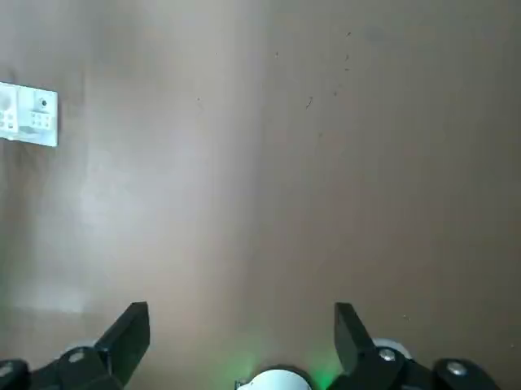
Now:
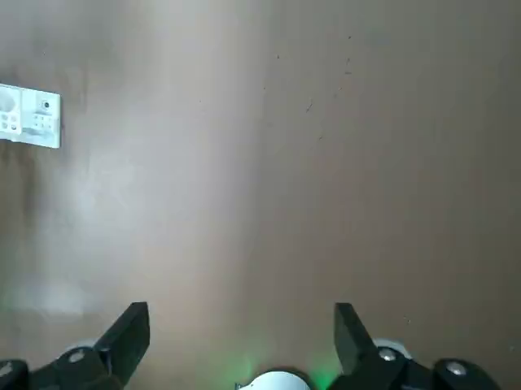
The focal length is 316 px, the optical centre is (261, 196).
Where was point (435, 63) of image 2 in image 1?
[436, 61]
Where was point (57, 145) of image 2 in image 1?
[55, 144]
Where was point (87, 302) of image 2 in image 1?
[86, 301]
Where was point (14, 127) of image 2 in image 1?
[10, 126]
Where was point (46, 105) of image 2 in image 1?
[44, 103]
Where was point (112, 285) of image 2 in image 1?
[111, 284]
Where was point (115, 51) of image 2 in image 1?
[113, 49]
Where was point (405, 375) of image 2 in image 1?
on the gripper
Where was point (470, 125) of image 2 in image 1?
[471, 123]
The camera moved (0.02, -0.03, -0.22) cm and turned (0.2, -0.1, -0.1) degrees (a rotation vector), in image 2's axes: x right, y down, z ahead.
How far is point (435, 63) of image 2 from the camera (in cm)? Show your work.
Match in image 1: (436, 61)
Lens distortion: small
Without the rotation = (436, 61) rotated by (-0.2, 0.1, 0.1) degrees = (437, 62)
Parallax in x = 437 - 435 = 2 px, too small to triangulate
Depth by eye ≈ 51.9 cm
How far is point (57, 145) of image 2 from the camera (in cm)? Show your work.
Match in image 1: (55, 144)
Lens distortion: small
Without the rotation = (55, 144) rotated by (-0.2, 0.1, 0.1) degrees = (56, 145)
Parallax in x = 56 - 57 = -1 px, too small to triangulate
Depth by eye ≈ 58.4 cm
